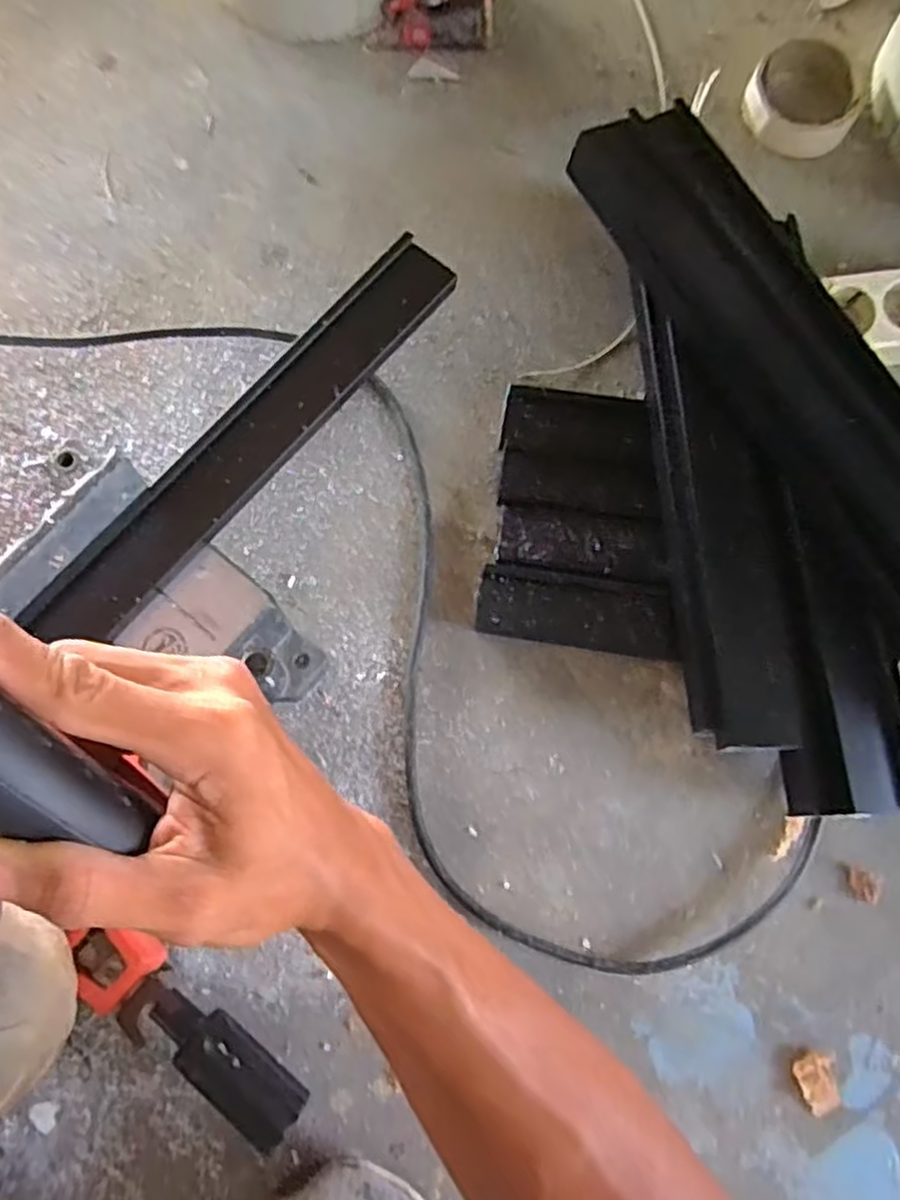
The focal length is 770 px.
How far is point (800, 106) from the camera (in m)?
0.605
